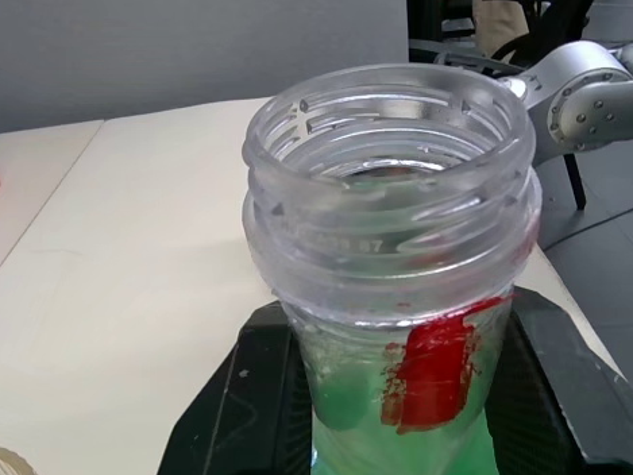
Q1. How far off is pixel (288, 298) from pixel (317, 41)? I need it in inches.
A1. 25.3 inches

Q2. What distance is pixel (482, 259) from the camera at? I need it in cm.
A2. 6.0 centimeters

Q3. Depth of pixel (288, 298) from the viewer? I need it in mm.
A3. 66 millimeters

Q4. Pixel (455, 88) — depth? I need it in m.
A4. 0.072 meters

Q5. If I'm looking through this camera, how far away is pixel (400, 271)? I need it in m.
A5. 0.058 meters

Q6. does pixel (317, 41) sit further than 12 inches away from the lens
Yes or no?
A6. yes

